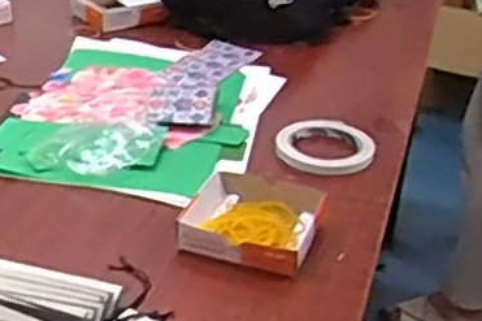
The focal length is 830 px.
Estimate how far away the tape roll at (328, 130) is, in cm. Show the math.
Opposite edges: (274, 147), (375, 147)
True span ≈ 11.2 cm
Span in the image = 375 - 274 = 101 px
Depth = focal length · true span / span in the image = 830 · 11.2 / 101 = 92.0 cm
